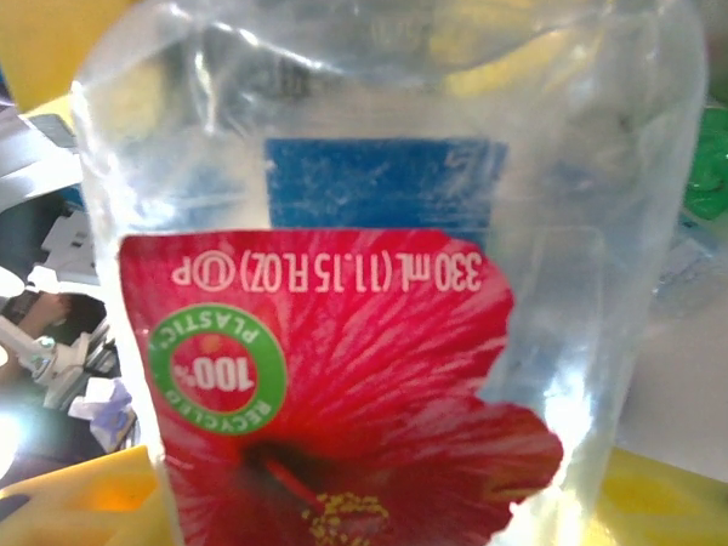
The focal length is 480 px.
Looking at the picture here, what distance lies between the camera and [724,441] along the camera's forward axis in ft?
0.964

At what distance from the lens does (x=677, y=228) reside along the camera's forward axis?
0.320m

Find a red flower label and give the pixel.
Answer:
(339, 398)

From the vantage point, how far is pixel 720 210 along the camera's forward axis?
1.069 ft

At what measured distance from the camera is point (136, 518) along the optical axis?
0.196ft

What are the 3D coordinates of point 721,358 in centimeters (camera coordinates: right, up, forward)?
(24.2, -5.8, 31.5)

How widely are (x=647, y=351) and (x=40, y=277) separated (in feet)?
1.697

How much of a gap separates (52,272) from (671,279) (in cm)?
50.7

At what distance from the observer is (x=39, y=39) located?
0.078 m

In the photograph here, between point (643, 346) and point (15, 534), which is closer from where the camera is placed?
point (15, 534)

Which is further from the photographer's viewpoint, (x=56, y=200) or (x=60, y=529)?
(x=56, y=200)

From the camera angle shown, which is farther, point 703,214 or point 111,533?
point 703,214

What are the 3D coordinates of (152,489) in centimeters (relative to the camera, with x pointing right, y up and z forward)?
(-3.1, -3.2, 6.9)

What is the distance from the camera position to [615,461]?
74 mm

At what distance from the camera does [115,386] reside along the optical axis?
3.055 ft

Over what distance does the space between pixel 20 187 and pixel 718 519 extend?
15.68 inches

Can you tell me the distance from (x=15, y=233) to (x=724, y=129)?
0.565 m

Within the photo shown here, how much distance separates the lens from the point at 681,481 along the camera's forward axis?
68 millimetres
